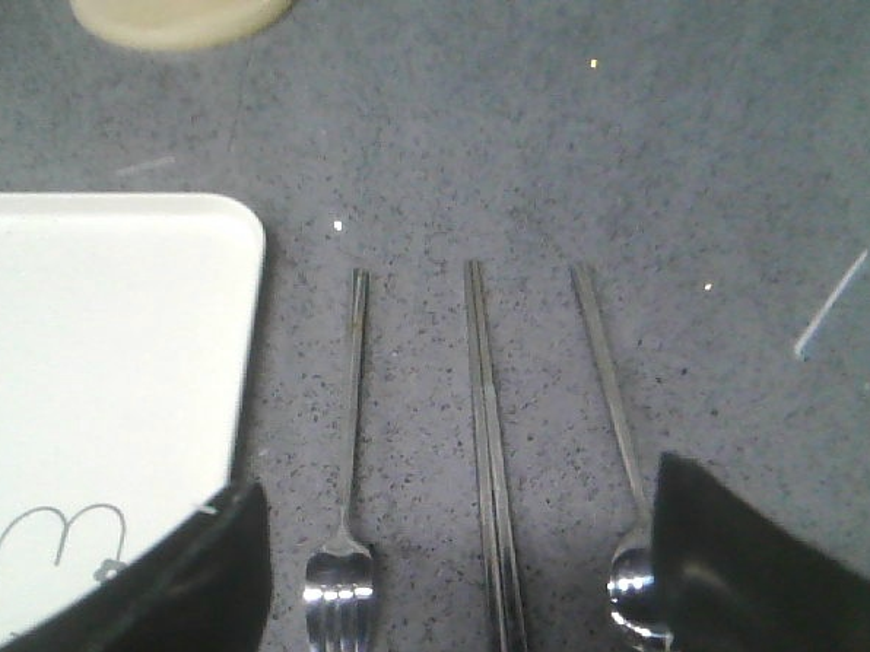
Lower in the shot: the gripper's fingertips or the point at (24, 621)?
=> The point at (24, 621)
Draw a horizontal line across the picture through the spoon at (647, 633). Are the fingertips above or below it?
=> Above
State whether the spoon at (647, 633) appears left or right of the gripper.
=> right
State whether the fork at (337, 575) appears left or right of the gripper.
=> left
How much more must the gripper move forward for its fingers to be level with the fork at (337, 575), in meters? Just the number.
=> 0.123
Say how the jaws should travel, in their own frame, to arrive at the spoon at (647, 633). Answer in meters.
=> right: 0.068; down: 0.128; forward: 0.115
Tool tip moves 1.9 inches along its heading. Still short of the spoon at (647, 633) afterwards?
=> Yes
